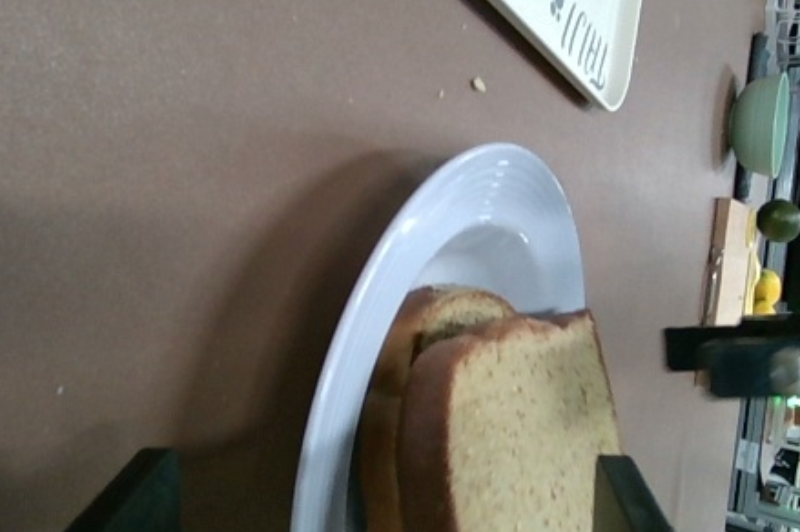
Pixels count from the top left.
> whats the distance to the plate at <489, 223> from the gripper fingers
13.1 cm
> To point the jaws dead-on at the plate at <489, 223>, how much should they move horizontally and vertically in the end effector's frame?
right: 3.2 cm and up: 5.4 cm
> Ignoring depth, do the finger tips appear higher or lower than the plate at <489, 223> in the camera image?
lower
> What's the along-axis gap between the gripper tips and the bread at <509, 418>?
7.2 cm
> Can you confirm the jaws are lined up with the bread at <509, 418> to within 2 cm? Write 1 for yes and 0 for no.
0
